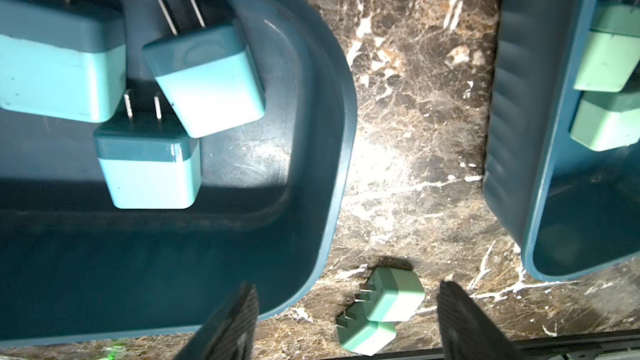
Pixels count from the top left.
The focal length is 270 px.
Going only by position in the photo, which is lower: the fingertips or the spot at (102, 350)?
In the photo, the spot at (102, 350) appears lower than the fingertips.

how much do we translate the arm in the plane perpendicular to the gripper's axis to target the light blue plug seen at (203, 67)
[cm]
Jog 6.3 centimeters left and 6.1 centimeters up.

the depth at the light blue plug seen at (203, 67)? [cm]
Approximately 12.0 centimeters.

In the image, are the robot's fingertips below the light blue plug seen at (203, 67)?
Yes.

